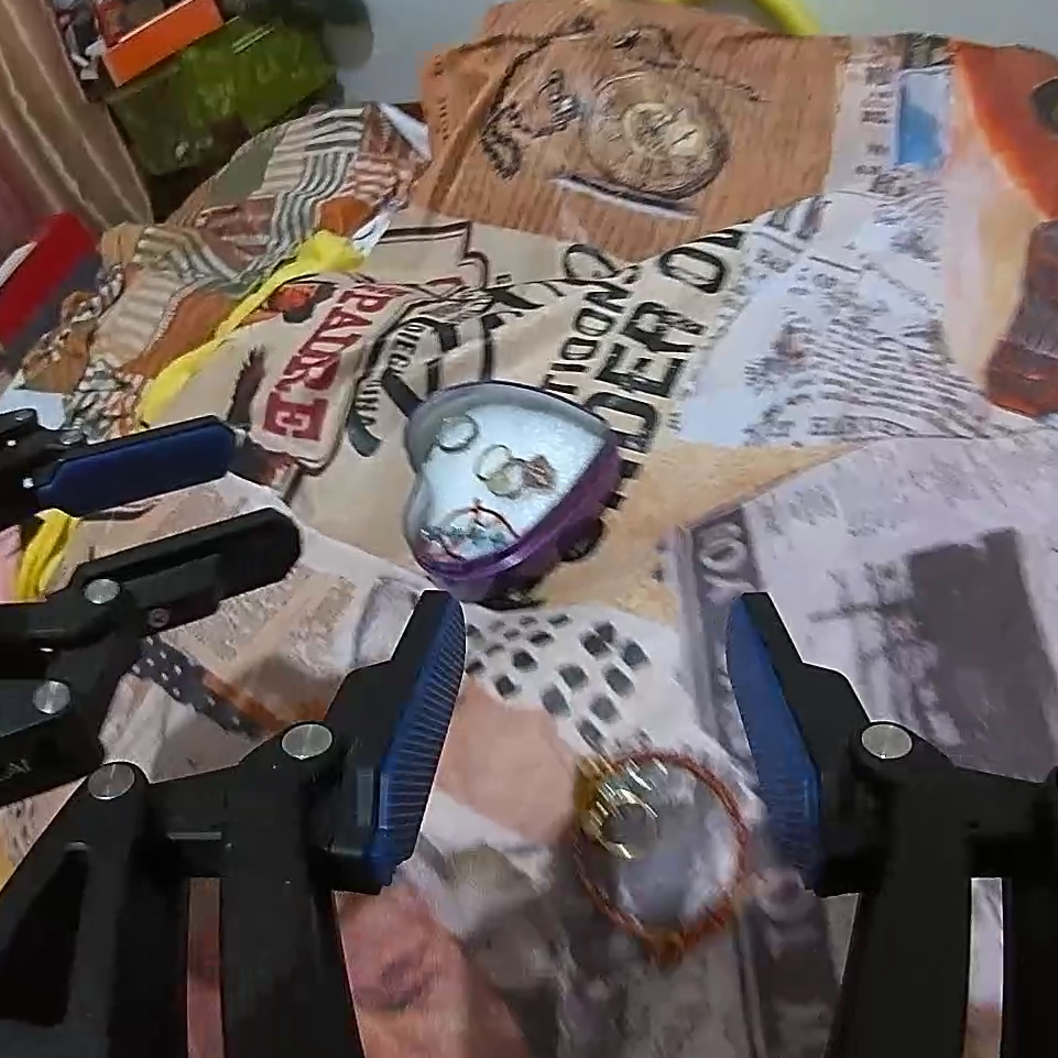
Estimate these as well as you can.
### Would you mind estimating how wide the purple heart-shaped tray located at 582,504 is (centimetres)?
About 9.2 cm

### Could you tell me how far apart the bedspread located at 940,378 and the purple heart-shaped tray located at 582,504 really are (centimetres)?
About 18.8 cm

